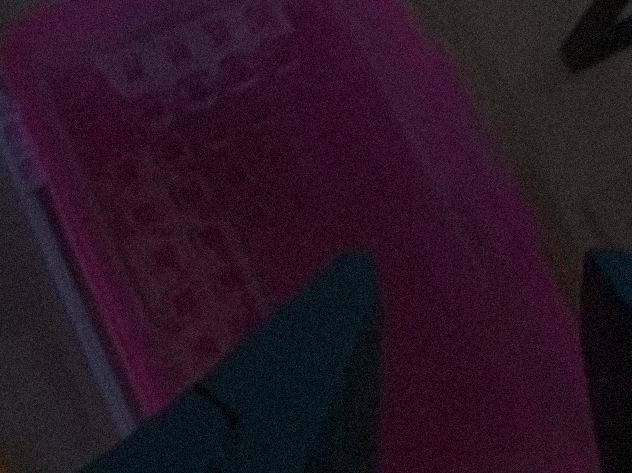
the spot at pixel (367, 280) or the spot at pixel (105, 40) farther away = spot at pixel (105, 40)
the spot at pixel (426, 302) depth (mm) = 372
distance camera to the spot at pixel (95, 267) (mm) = 364
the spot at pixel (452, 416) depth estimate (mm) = 364
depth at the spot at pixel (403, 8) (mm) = 364
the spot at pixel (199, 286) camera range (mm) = 369
